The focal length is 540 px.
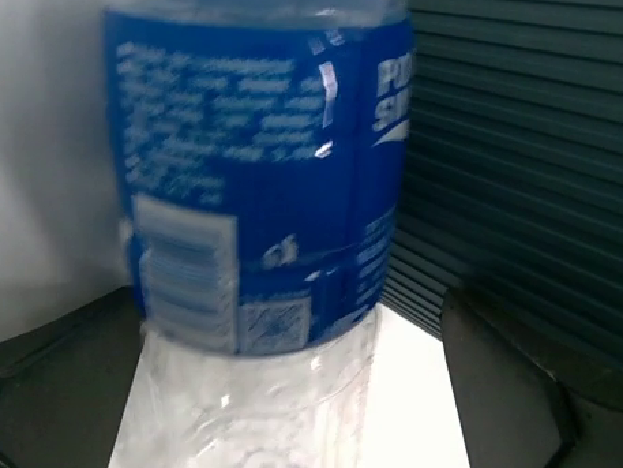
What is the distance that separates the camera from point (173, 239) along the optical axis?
0.330 ft

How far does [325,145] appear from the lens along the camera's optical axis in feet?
0.307

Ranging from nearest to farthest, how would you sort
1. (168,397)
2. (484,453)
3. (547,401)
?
(547,401) → (484,453) → (168,397)

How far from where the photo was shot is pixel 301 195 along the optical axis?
9.6cm

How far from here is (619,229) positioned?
4.23 inches

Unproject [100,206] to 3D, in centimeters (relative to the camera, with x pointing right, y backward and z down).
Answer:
(-5.2, -13.1, -0.7)

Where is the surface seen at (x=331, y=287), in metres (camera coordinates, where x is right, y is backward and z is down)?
(0.004, -0.110, 0.011)

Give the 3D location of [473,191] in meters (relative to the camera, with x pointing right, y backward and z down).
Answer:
(0.038, -0.126, -0.010)

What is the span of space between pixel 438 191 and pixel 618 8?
0.054 m

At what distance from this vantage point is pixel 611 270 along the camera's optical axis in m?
0.109

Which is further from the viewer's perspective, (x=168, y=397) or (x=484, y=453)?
(x=168, y=397)

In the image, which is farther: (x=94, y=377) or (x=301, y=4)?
(x=94, y=377)

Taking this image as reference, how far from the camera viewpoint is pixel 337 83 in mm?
89

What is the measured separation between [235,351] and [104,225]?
50mm

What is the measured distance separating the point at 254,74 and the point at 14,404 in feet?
0.219

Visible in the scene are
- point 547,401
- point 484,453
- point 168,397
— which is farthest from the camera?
point 168,397

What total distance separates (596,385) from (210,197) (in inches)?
2.69

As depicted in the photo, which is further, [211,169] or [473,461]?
[473,461]

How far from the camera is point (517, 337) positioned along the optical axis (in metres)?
0.102

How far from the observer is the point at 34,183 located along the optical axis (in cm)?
11.6

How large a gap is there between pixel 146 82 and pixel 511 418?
8.6 centimetres

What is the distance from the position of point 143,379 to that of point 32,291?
53 millimetres

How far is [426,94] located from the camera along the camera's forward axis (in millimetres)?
135
